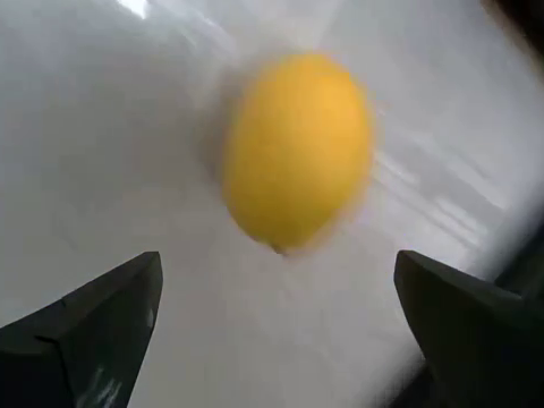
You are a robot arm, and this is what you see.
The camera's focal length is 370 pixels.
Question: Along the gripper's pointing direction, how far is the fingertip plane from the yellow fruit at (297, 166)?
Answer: 12 millimetres

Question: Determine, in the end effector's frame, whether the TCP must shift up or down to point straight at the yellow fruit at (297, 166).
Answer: up

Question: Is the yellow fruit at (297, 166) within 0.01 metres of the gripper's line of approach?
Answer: no

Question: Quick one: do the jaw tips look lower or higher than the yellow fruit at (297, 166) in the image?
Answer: lower

